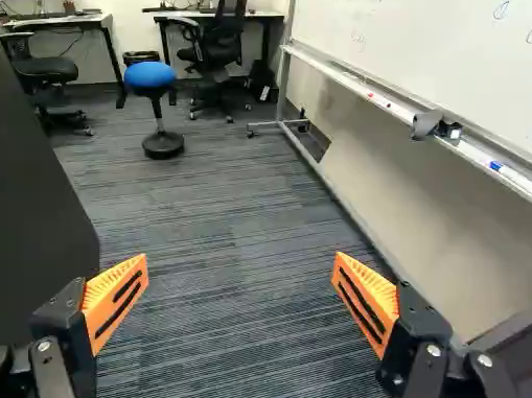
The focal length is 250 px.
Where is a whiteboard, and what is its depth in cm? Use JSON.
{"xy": [450, 21], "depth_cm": 70.4}
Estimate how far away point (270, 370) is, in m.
0.858
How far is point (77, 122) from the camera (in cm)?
222.9
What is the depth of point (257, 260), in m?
1.200
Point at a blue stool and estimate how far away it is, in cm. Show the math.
Location: (148, 78)
Edges: (148, 62), (160, 158)
Apparent size = √((160 − 148)² + (158 − 62)²) = 97 px
Actual size ≈ 61.8 cm
Distance from the camera = focal length × actual size ÷ apparent size = 250 × 61.8 ÷ 97 = 159.3 cm
